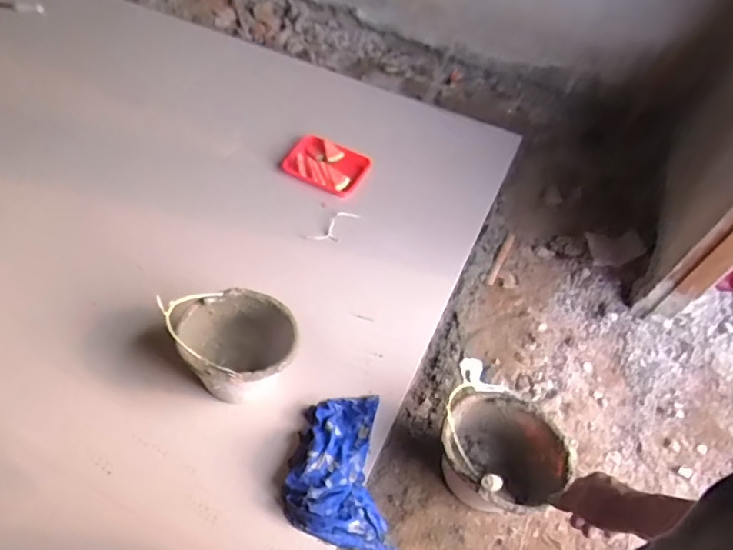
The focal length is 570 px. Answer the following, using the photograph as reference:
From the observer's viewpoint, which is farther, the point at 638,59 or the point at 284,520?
the point at 638,59

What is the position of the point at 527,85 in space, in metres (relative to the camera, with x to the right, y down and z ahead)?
(0.557, -0.667, 2.252)

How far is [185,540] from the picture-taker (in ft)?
3.728

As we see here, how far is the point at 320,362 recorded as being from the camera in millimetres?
1457

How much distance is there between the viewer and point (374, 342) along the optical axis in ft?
5.056

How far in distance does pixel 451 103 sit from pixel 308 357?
1337 millimetres

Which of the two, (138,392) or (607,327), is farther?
(607,327)

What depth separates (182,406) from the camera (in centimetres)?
132.2

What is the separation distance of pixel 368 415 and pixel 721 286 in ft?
3.736

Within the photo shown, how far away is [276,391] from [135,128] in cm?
94.0

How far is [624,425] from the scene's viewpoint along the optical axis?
154.8 centimetres

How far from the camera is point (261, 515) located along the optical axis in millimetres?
1201

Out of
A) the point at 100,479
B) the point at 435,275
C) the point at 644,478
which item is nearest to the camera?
the point at 100,479

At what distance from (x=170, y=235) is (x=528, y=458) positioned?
3.822 feet

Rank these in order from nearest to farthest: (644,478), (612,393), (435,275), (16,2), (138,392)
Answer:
1. (138,392)
2. (644,478)
3. (612,393)
4. (435,275)
5. (16,2)

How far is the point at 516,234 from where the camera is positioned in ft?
6.211

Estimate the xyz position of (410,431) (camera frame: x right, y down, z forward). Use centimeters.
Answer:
(10.4, 39.9, 142.4)

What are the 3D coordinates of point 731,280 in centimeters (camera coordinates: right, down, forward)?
(101.9, 3.0, 179.9)

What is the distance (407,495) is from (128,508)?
0.646 meters

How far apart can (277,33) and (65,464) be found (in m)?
1.960

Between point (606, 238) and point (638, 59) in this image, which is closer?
point (606, 238)

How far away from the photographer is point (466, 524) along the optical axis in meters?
1.312

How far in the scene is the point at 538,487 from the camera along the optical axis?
135.6 centimetres
